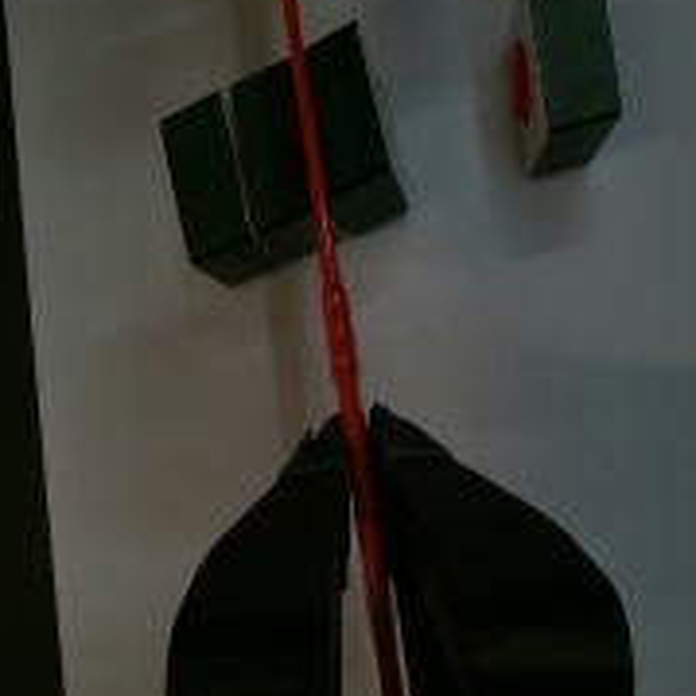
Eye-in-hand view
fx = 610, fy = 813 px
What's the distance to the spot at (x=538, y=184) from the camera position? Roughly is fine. 20cm
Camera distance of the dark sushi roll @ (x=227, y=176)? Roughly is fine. 18cm
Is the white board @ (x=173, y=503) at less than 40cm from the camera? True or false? true
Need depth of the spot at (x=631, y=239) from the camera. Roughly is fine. 20cm
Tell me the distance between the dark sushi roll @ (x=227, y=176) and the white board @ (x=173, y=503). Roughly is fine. 9cm
